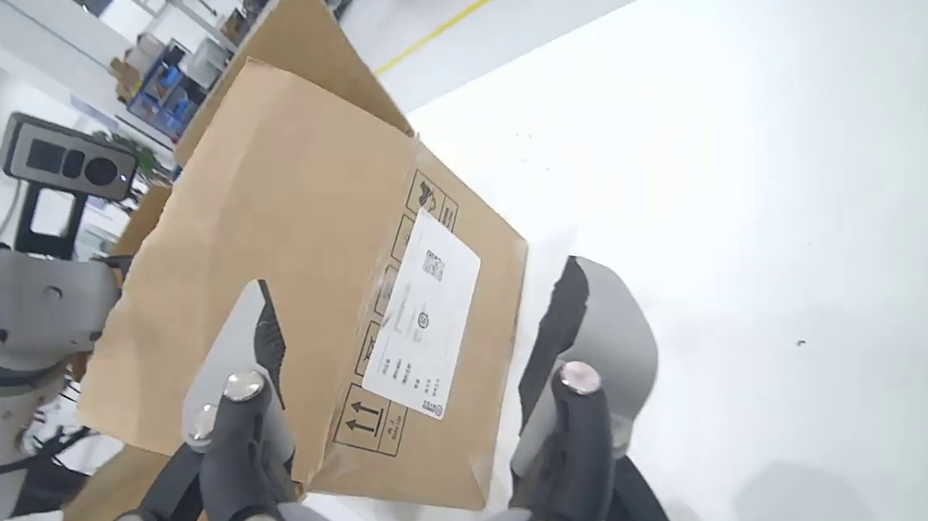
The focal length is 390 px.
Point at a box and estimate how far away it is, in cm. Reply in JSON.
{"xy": [306, 181], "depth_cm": 23.8}
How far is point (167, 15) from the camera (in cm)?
520.4
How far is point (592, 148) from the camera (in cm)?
36.7
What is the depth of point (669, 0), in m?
0.374
